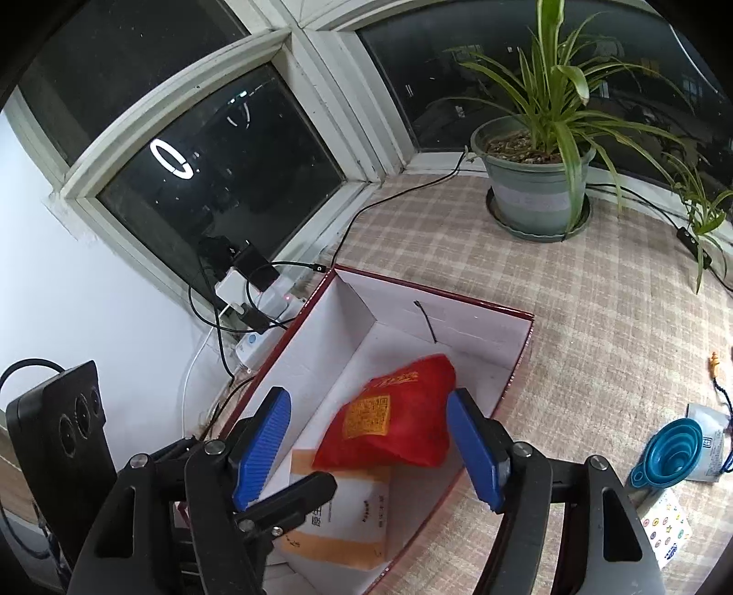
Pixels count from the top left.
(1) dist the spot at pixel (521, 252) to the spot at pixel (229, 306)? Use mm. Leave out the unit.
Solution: 404
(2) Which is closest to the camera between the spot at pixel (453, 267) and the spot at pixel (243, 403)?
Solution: spot at pixel (243, 403)
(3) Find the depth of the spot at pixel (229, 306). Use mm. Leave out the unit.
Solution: 384
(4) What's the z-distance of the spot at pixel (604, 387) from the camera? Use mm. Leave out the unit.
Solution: 184
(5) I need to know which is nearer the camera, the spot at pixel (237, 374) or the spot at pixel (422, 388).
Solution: spot at pixel (422, 388)
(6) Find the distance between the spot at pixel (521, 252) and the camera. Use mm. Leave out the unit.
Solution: 302
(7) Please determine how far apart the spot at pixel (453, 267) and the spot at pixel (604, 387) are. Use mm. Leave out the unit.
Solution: 226
